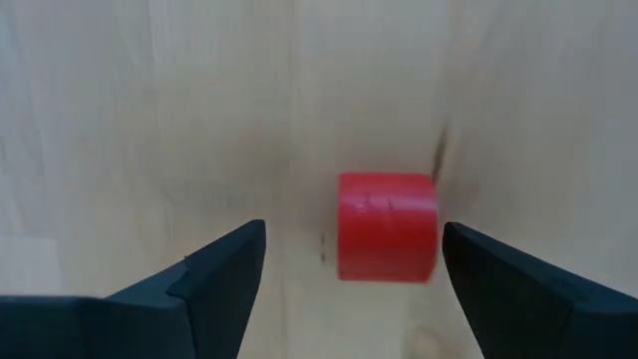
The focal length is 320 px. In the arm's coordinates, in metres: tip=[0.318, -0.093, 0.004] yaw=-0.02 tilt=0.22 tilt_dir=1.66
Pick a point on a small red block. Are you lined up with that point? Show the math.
Small red block: pixel (387, 228)
Where the gripper would land: (351, 239)
Offset right in the picture ≈ 0.011 m
Offset up in the picture ≈ 0.005 m
Picture right, in the arm's axes = (cos(yaw), sin(yaw)) = (cos(-0.02), sin(-0.02)) = (1.000, -0.020)
Picture up, in the arm's axes = (-sin(yaw), cos(yaw)) = (0.020, 1.000)
Move = offset right × picture right + offset up × picture up = 0.011 × (1.000, -0.020) + 0.005 × (0.020, 1.000) = (0.011, 0.005) m
Target = tip + move = (0.318, -0.093) + (0.011, 0.005) = (0.329, -0.088) m
Distance to move = √(0.011² + 0.005²) = 0.012 m
Lined up (within 0.02 m)? 0.012 < 0.02, so yes
